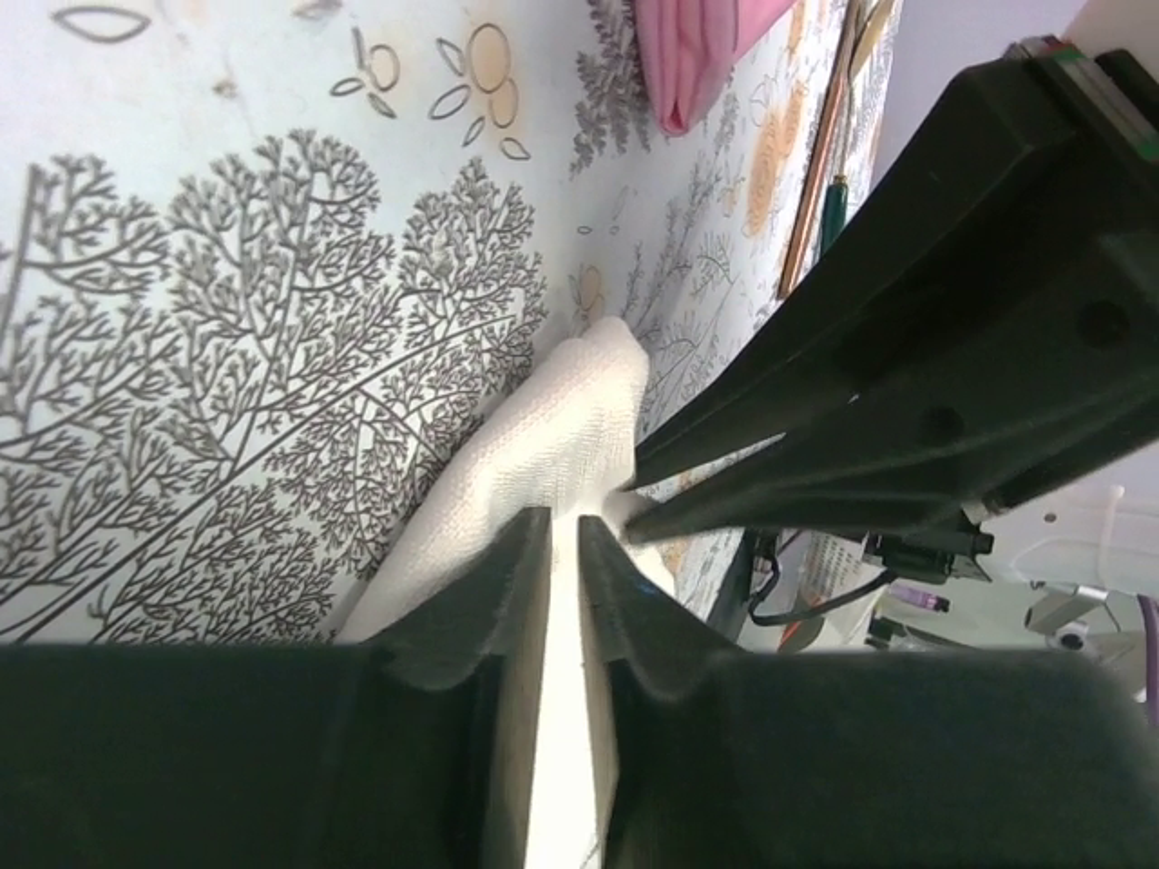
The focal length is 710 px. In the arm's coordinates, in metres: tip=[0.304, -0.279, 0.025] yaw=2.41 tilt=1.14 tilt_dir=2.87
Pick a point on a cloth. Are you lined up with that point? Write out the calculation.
Cloth: at (556, 444)
Going straight down, the gripper lands at: (548, 523)
Offset right in the image ≈ 0.000 m
Offset up in the image ≈ 0.019 m
Image right, in the arm's axes = (cos(yaw), sin(yaw)) = (cos(2.41), sin(2.41)) = (-0.744, 0.668)
Image up, in the arm's axes = (-sin(yaw), cos(yaw)) = (-0.668, -0.744)
Move = offset right * image right + offset up * image up = 0.000 * (-0.744, 0.668) + 0.019 * (-0.668, -0.744) = (-0.013, -0.014) m
Goal = tip + move = (0.304, -0.279) + (-0.013, -0.014) = (0.291, -0.293) m
Distance to move = sqrt((-0.013)^2 + (-0.014)^2) = 0.019 m
Lined up (within 0.02 m)? 0.019 < 0.02, so yes
